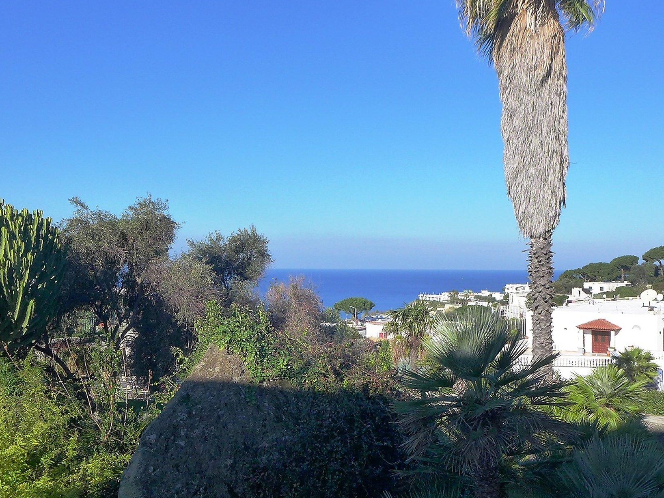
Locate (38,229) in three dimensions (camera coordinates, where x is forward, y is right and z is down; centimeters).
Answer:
(1256, -739, -48)

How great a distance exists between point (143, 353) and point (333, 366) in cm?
1080

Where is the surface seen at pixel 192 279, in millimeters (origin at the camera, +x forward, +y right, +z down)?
(15770, -4463, 1006)

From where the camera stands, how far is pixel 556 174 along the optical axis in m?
11.1

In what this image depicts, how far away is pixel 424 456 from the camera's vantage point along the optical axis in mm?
5974

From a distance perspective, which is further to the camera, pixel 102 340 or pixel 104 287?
pixel 104 287

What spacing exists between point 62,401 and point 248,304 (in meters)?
7.94

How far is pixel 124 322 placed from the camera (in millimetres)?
16640

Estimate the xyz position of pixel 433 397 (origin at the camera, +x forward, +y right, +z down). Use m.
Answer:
(5.13, 1.07, 1.57)

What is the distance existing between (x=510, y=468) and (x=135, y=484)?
4759mm

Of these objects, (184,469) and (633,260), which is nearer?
(184,469)

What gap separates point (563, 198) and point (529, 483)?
742cm

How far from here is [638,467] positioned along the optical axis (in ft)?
15.6

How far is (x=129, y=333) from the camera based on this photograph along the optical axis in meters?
16.6

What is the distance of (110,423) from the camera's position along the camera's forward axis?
26.5ft

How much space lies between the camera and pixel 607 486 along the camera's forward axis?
15.3 feet

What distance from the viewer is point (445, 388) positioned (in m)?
5.27

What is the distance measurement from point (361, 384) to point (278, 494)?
172 cm

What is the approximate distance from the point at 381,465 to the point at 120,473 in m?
4.12

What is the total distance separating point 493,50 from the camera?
1226 cm

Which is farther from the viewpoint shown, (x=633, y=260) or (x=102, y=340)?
(x=633, y=260)

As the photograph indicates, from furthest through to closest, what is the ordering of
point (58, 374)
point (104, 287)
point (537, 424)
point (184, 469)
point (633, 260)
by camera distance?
point (633, 260), point (104, 287), point (58, 374), point (184, 469), point (537, 424)

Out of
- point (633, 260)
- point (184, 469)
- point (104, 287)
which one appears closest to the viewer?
point (184, 469)
